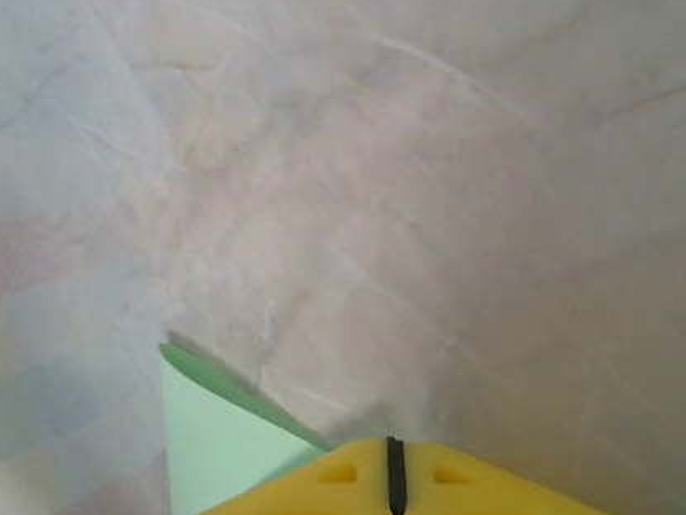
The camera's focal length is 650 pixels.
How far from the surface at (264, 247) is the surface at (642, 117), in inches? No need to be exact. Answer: About 3 inches.
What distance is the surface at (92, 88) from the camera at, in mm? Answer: About 140 millimeters from the camera.
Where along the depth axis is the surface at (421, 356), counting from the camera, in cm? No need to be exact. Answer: Estimated at 10 centimeters.
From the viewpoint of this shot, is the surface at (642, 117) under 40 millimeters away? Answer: No
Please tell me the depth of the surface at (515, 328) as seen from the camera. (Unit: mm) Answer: Somewhere near 82 millimeters.
